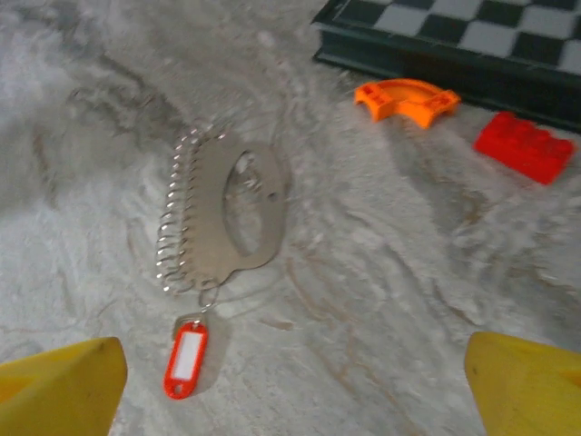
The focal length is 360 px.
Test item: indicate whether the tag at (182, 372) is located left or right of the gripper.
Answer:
left
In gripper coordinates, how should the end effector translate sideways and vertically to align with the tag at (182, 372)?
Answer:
left: 7.2cm and down: 11.8cm
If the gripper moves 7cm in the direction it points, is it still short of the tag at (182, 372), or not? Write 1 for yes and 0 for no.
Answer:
1
